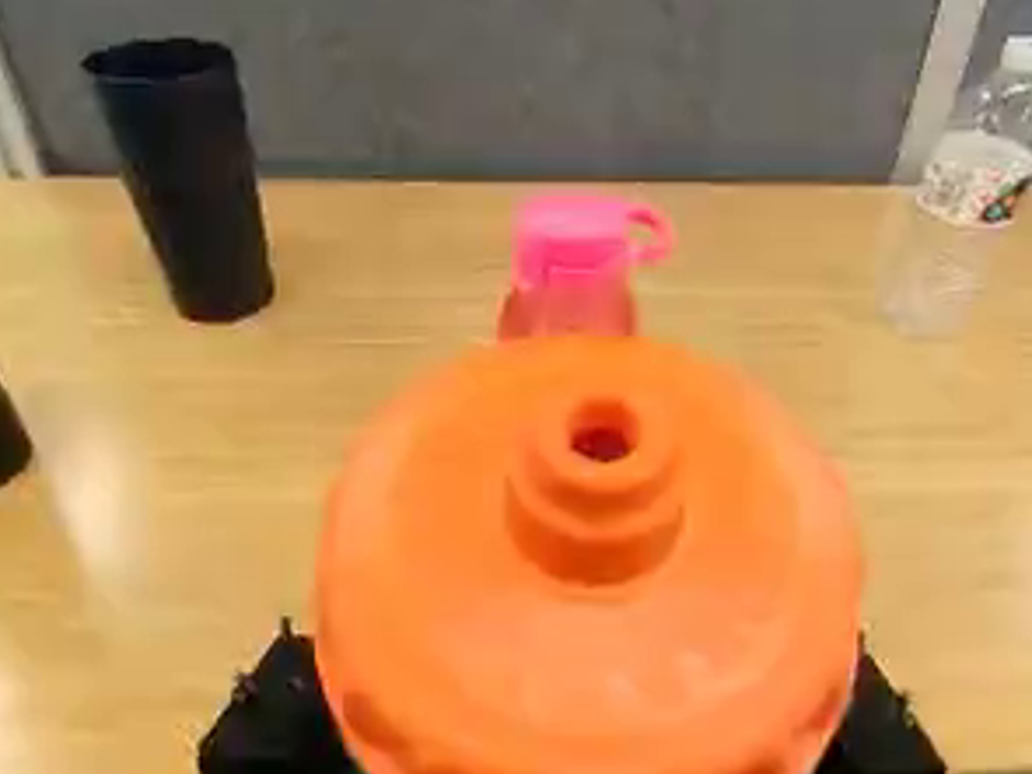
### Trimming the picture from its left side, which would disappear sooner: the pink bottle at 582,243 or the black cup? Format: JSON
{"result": "the black cup"}

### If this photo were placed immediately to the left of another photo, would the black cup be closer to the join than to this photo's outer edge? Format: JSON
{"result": "no"}

